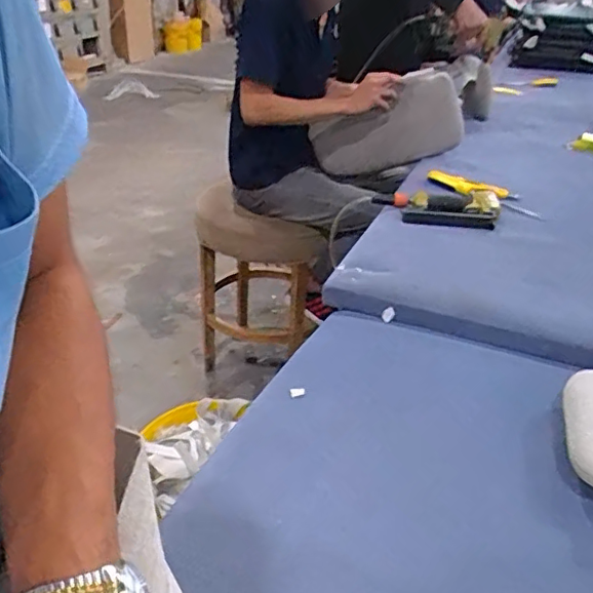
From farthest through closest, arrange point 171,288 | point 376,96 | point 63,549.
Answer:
point 171,288, point 376,96, point 63,549

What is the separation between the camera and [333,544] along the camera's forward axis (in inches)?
23.25

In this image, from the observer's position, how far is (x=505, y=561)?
571mm

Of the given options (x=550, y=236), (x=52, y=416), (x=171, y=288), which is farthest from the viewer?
(x=171, y=288)

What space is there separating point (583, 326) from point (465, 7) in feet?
4.817

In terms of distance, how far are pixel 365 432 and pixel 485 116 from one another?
5.688ft

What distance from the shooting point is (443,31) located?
2.038 metres

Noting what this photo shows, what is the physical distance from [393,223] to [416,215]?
61 millimetres

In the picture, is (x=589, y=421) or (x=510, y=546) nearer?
(x=510, y=546)

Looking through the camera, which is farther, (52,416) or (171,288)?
(171,288)

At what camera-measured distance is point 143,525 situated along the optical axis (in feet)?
1.124

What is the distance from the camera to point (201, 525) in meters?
0.590

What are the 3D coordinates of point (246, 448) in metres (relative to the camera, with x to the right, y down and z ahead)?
(-0.058, 0.179, 0.695)

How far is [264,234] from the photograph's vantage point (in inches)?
68.45

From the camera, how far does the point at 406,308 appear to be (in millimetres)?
946

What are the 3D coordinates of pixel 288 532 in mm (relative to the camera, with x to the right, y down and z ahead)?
(-8, 240, 601)

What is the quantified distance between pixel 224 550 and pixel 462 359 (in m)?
0.453

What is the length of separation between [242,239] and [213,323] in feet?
1.052

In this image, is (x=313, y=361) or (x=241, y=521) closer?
(x=241, y=521)

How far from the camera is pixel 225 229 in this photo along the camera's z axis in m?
1.750

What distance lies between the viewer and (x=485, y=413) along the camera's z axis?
0.786 metres

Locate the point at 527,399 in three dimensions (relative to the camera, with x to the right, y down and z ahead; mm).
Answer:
(307, 137, 784)
